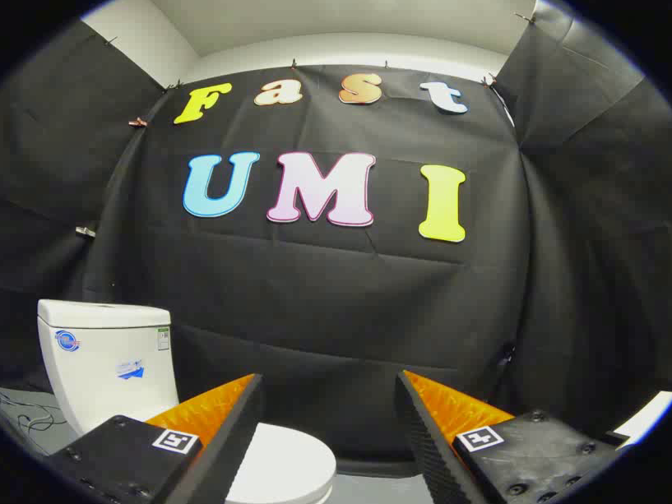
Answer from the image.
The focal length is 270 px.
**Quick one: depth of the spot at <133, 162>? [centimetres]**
The spot at <133, 162> sits about 108.7 centimetres away.

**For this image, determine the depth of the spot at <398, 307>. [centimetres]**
Roughly 79.8 centimetres from the viewpoint.

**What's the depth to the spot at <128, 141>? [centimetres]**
That's 106.4 centimetres.

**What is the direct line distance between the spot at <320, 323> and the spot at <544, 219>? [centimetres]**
They're about 90.3 centimetres apart.

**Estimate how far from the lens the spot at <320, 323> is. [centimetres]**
80.3 centimetres from the camera.

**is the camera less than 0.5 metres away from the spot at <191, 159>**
No.

